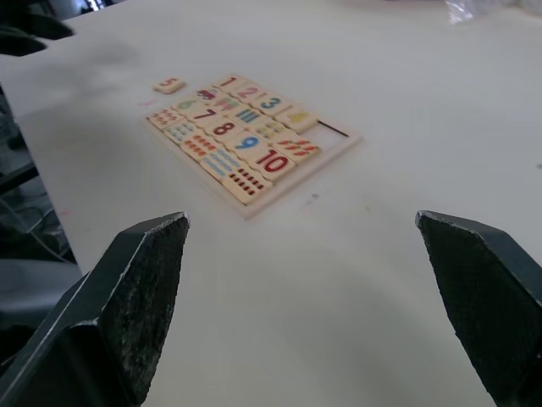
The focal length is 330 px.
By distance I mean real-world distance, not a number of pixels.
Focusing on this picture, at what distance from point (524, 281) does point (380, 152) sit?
0.726 feet

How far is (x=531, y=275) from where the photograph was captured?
6.2 centimetres

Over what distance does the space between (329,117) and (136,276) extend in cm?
27.7

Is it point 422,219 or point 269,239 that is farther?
point 269,239

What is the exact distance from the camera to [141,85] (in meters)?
0.423

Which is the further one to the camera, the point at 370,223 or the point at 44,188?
the point at 44,188

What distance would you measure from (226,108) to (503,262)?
12.36 inches

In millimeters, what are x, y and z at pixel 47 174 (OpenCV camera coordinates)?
(-215, -25, 318)

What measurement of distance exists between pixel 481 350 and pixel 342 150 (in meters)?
0.220

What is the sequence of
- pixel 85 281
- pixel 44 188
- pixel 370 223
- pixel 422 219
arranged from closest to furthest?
pixel 85 281, pixel 422 219, pixel 370 223, pixel 44 188

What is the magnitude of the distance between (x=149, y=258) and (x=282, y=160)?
21.1 cm

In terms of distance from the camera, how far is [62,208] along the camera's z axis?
28.0 centimetres

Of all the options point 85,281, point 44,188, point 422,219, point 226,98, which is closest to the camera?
point 85,281

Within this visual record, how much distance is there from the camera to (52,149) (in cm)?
34.8

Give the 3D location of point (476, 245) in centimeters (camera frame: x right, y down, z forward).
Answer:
(4.6, 1.0, 7.3)

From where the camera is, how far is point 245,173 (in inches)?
10.69

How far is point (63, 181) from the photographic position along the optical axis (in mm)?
306

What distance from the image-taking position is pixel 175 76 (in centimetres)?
42.5

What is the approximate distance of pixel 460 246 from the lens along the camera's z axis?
3.13 inches

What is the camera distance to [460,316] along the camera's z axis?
0.079 m

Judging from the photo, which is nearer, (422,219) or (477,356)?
(477,356)

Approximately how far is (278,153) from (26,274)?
364mm

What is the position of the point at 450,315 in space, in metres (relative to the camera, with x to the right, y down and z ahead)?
(0.046, 0.029, 0.084)
